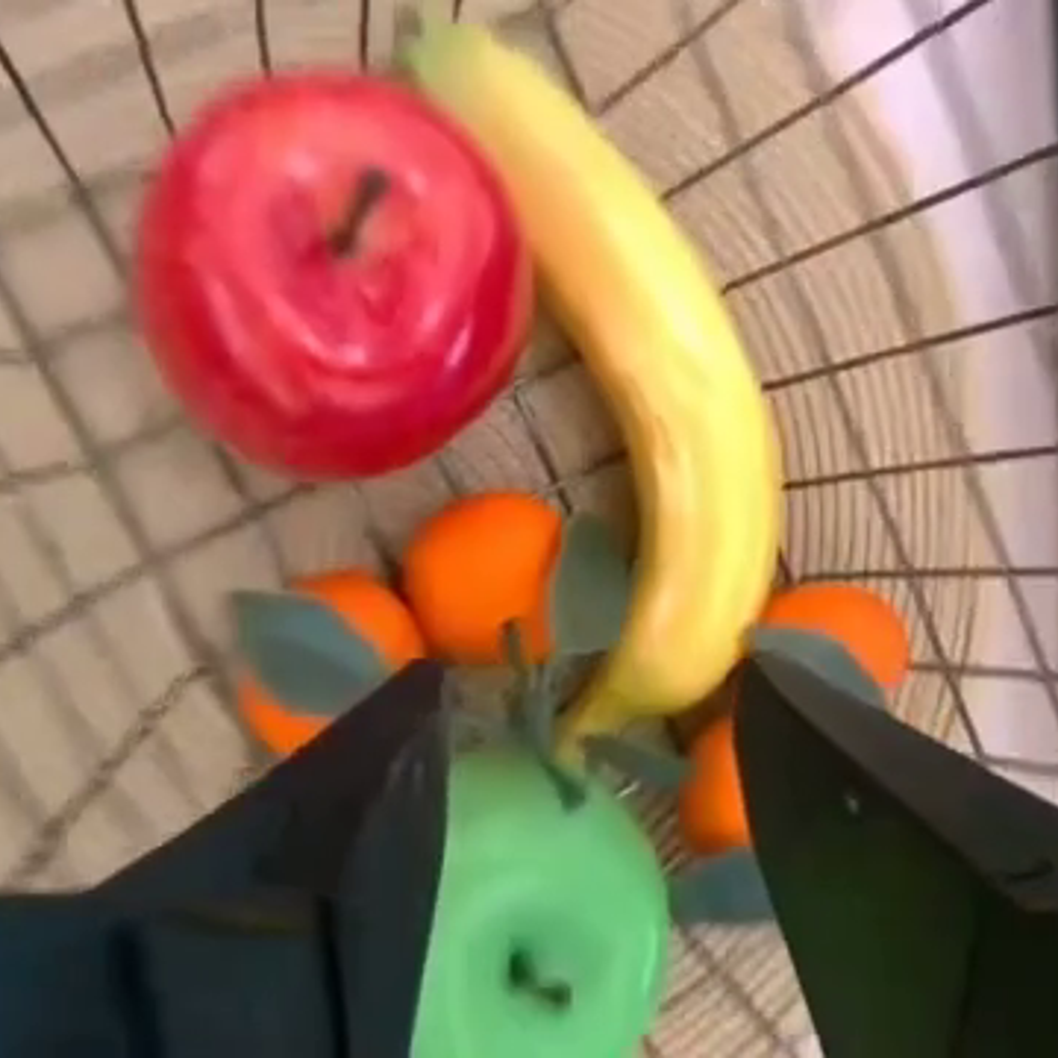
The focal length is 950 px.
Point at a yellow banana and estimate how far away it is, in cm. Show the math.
Position in the image: (653, 383)
Opposite edges: (552, 75), (695, 702)
Size in pixels = sqrt((695 - 552)^2 + (702 - 75)^2) = 643 px
Real size ≈ 14.8 cm
Depth = focal length * real size / size in pixels = 950 * 14.8 / 643 = 21.9 cm
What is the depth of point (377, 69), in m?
0.235
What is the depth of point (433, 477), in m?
0.244
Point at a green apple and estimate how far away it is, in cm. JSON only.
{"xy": [536, 912], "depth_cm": 19.0}
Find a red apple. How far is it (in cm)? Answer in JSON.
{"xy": [330, 271], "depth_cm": 16.7}
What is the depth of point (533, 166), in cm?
20.9
